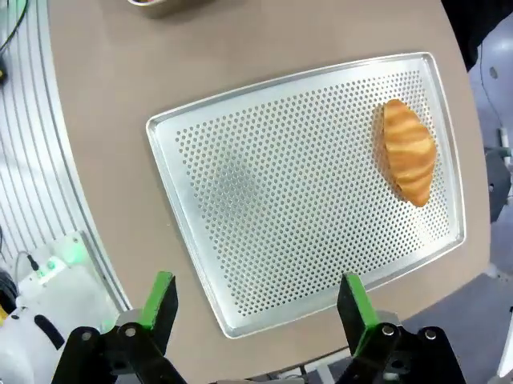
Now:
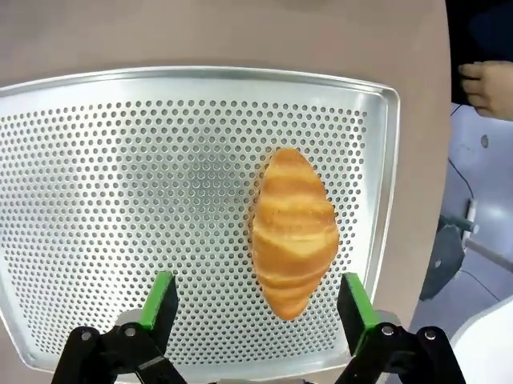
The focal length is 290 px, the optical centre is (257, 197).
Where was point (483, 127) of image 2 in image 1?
[488, 60]
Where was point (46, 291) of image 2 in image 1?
[251, 250]
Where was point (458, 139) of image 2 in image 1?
[471, 79]
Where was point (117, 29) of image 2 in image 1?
[267, 51]
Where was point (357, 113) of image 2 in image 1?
[414, 72]
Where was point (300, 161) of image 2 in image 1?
[401, 103]
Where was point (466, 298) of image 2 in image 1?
out of view
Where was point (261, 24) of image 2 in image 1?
[349, 33]
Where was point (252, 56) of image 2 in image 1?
[352, 53]
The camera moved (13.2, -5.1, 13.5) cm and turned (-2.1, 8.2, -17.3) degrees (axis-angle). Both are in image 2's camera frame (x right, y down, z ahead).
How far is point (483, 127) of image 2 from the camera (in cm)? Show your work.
Match in image 1: (488, 60)
Lens distortion: too large to triangulate
Depth ≈ 130.9 cm
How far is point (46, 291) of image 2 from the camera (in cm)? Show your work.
Match in image 1: (251, 250)
Lens distortion: too large to triangulate
Depth ≈ 22.0 cm
